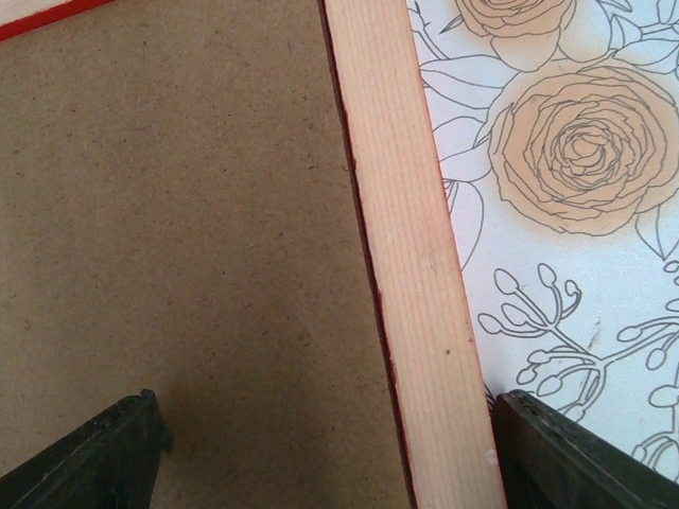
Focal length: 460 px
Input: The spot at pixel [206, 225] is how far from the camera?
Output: 12.1 cm
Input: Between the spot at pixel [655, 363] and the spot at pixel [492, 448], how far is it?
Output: 3.7 cm
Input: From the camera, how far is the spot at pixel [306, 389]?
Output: 11.2 cm
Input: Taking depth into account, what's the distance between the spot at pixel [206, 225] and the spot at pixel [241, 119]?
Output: 3.0 cm
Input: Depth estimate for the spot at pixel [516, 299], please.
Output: 10.2 cm
